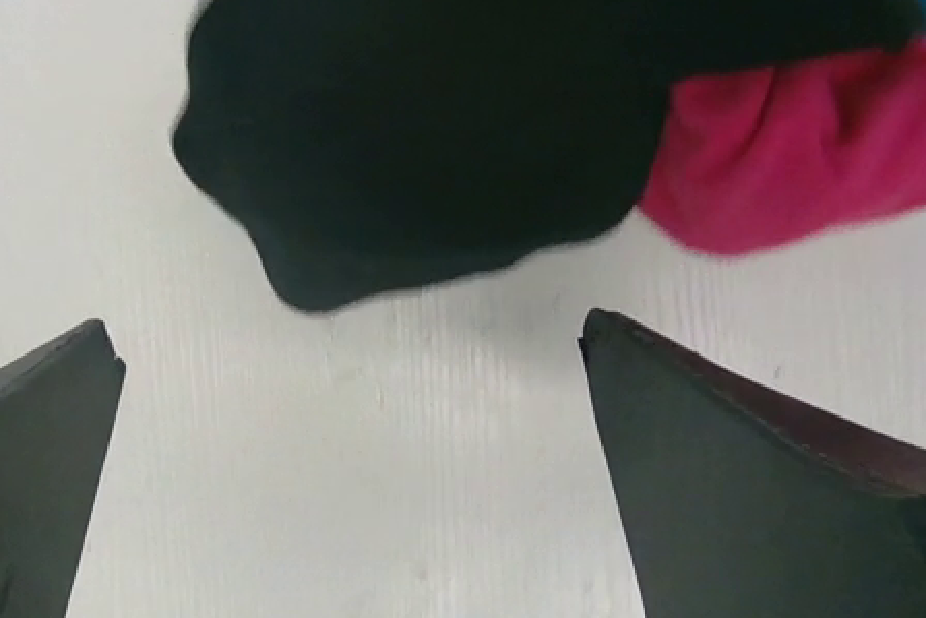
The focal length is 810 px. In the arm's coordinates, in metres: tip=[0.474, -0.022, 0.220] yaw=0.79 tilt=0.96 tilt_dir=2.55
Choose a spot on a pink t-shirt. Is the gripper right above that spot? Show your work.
Pink t-shirt: at (776, 156)
Where the gripper would land: (477, 306)
Gap right in the image ~ 0.087 m
Gap up in the image ~ 0.040 m
Image right, in the arm's axes = (cos(yaw), sin(yaw)) = (cos(0.79), sin(0.79)) = (0.704, 0.710)
Image up, in the arm's axes = (-sin(yaw), cos(yaw)) = (-0.710, 0.704)
Move = gap right * image right + gap up * image up = 0.087 * (0.704, 0.710) + 0.040 * (-0.710, 0.704) = (0.033, 0.090) m
Goal = tip + move = (0.474, -0.022) + (0.033, 0.090) = (0.507, 0.068) m
Length of the move = sqrt(0.033**2 + 0.090**2) = 0.096 m
Lined up (within 0.02 m)? 0.096 >= 0.02, so no
